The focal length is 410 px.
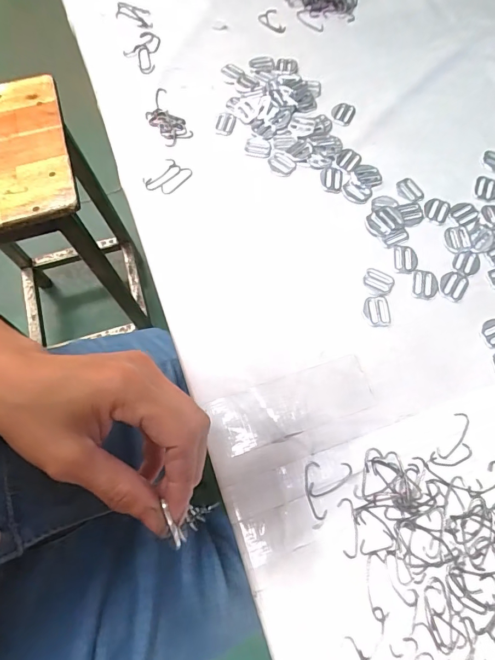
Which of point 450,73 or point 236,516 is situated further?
point 450,73

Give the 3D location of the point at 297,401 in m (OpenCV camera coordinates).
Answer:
(0.040, 0.058, 0.332)

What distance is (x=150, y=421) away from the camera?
7.40 inches

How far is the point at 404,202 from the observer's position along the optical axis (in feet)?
1.339

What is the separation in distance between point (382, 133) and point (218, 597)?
0.516 metres

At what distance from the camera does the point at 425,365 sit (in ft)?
1.131

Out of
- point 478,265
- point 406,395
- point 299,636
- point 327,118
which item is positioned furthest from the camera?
point 327,118

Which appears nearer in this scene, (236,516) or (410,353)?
(236,516)

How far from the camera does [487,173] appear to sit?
42.3cm

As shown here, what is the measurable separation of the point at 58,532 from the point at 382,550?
229 mm

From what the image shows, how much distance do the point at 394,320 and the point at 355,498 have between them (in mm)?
153

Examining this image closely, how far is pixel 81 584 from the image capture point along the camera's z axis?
12.15 inches

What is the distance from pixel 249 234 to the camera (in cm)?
39.9

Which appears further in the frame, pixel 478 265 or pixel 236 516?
pixel 478 265

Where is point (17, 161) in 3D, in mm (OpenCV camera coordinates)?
(-356, -260, 632)

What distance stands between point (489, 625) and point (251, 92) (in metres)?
0.523

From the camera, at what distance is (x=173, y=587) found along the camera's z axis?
381mm

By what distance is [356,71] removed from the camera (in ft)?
1.586

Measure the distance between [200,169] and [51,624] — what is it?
0.404 meters

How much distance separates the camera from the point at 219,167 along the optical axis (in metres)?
0.420

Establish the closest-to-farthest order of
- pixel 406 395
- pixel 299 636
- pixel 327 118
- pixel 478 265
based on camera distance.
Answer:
1. pixel 299 636
2. pixel 406 395
3. pixel 478 265
4. pixel 327 118

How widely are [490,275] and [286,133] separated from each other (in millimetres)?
251

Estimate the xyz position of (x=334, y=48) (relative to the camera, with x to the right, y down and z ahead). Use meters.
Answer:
(0.108, -0.349, 0.506)
